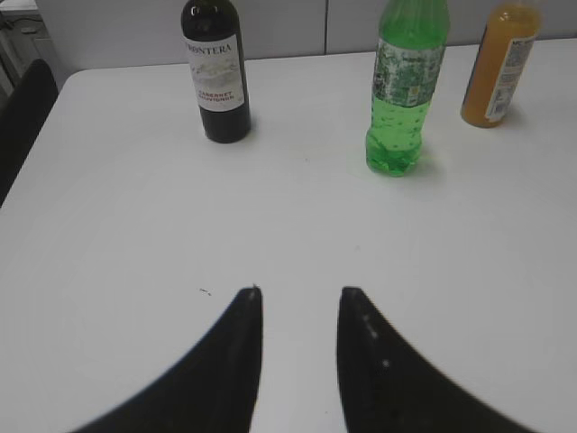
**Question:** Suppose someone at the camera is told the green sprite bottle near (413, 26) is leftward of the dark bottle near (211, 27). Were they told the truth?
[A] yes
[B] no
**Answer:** [B]

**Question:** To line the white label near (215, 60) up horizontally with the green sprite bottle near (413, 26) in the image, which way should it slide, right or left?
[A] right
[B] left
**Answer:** [A]

